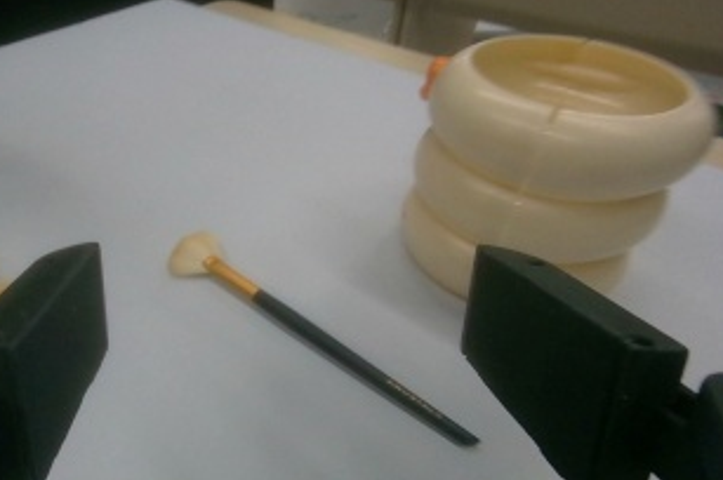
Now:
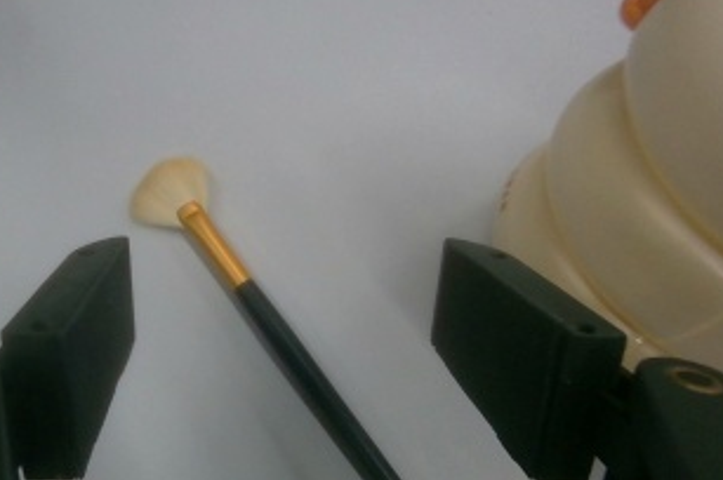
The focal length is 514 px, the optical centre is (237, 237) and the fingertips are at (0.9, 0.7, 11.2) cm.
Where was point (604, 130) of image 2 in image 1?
[434, 155]
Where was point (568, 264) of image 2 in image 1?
[452, 235]
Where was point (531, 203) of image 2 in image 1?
[419, 213]
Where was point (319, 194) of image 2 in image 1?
[291, 239]
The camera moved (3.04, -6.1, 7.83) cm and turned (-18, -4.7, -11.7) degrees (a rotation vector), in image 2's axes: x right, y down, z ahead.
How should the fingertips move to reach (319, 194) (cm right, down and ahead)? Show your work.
Same point in image 1: (291, 239)
Lens distortion: small
With the camera's turn undone = (291, 239) rotated by (18, 4.7, 11.7) degrees = (353, 89)
Shift in y = 89 − 194 = -105 px
Pixels from centre = 89 − 237 = -148 px
Depth = (focal length × move down − pixels from centre × move ahead) ÷ shift = (514 × (-6.1) − (-148) × 7.83) ÷ (-105) = (-3135.4 − (-1158.84)) ÷ (-105) = -1976.56 ÷ (-105) = 18.8 cm
Right of the camera = (x − centre x) × depth ÷ focal length = (319 − 237) × 18.8 ÷ 514 = 3.0 cm
Down from the camera = (y − centre y) × depth ÷ focal length = (194 − 237) × 18.8 ÷ 514 = -1.6 cm
From the fingertips = (right, down, depth) − fingertips = (3.0, -1.6, 18.8) − (0.9, 0.7, 11.2) = (2.1, -2.3, 7.6) cm
Would the fingertips close on that exact spot? no
